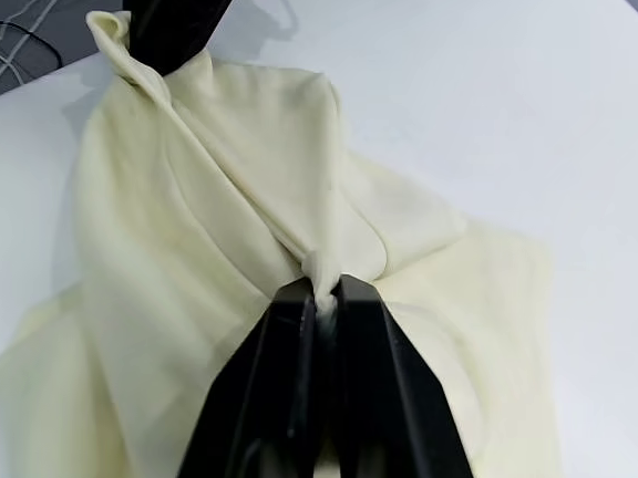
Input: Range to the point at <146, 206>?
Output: 12.2 cm
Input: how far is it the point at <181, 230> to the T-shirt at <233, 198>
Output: 2.1 cm
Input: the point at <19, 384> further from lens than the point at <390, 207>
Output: No
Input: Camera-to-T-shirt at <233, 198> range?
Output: 12.1 cm
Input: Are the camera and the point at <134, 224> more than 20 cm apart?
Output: No
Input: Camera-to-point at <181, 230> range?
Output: 11.7 cm
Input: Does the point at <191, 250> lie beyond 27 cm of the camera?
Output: No
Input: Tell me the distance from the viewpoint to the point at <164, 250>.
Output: 11.3 cm
